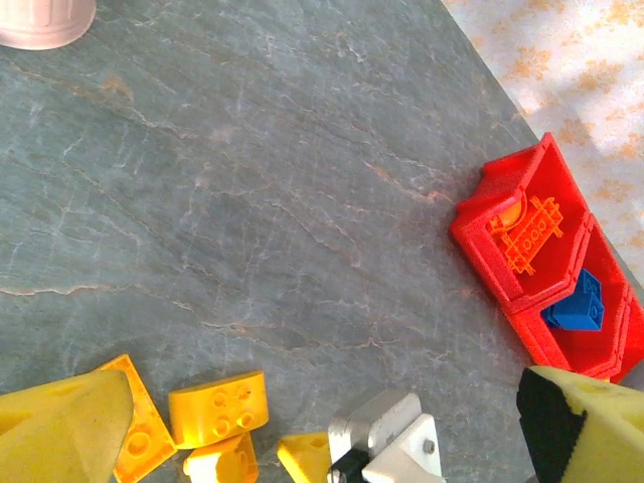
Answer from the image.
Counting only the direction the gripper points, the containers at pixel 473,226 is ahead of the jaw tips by 0.296 metres.
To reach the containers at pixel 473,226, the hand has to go right.
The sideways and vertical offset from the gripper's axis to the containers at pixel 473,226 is 0.151 metres right and 0.086 metres down.
